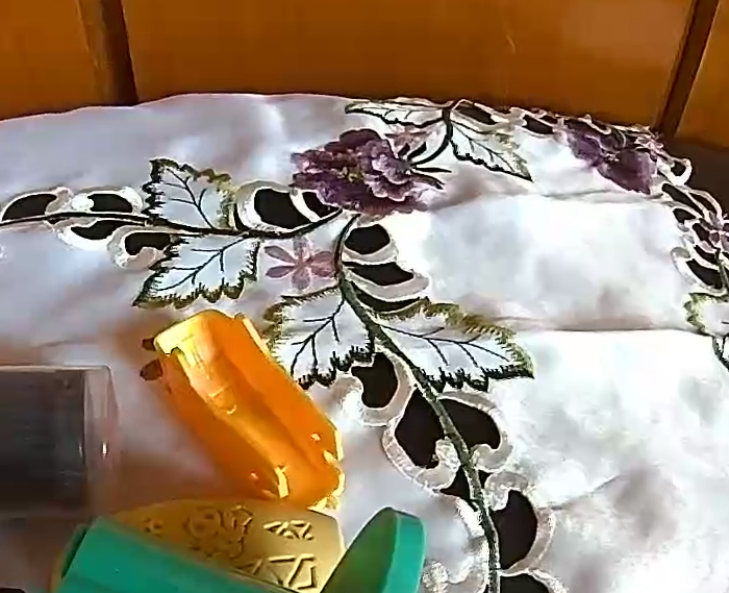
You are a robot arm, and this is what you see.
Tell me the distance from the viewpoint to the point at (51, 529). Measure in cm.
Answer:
I'd say 15.4 centimeters.
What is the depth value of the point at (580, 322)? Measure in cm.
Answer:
Around 24.0 centimeters.
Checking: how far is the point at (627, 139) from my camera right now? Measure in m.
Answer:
Its depth is about 0.355 meters.
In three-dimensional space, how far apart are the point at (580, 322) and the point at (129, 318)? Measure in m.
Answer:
Just about 0.168 meters.
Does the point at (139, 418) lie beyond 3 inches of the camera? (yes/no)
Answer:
Yes.
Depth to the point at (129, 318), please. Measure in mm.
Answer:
Maybe 212 millimeters.
